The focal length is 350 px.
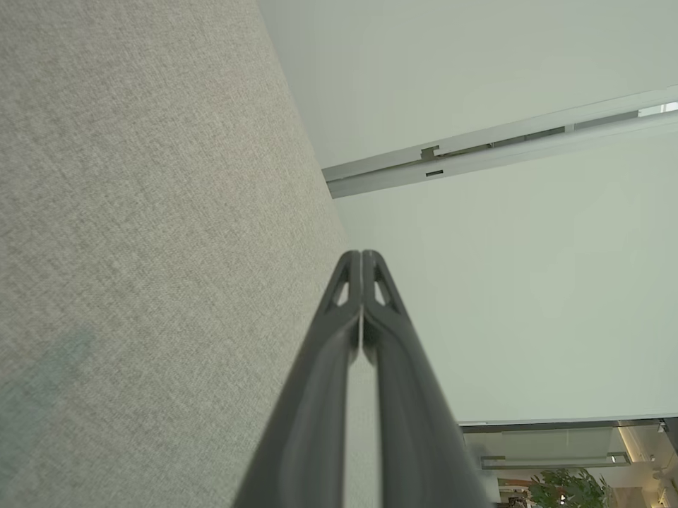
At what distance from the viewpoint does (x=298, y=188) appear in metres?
0.331

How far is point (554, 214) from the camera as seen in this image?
0.687 meters

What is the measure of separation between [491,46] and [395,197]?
0.321 m

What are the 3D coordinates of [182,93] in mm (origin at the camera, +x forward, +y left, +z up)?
(204, 94, 97)

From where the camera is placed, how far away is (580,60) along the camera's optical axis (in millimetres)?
526

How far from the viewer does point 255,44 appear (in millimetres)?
302

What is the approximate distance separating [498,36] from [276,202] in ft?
1.662

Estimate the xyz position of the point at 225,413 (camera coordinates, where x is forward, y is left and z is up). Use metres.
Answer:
(0.201, 0.065, -0.092)

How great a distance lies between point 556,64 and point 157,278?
0.666 m

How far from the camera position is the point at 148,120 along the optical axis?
17.8 cm

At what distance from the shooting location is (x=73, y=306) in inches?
5.37

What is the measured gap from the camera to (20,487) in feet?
0.376

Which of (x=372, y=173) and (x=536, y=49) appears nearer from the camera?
(x=536, y=49)

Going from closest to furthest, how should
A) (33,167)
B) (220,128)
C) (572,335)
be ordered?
1. (33,167)
2. (220,128)
3. (572,335)

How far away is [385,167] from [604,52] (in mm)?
411

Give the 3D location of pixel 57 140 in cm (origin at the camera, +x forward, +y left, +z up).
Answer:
(13.6, 11.3, 4.6)

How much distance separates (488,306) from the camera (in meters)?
0.854

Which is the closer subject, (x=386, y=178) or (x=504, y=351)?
(x=386, y=178)

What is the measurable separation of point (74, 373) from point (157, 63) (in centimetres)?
16.2

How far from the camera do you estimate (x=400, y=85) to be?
1.990 feet

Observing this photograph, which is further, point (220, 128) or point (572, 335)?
point (572, 335)

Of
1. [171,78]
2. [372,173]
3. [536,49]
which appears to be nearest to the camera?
[171,78]

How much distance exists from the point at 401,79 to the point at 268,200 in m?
0.456
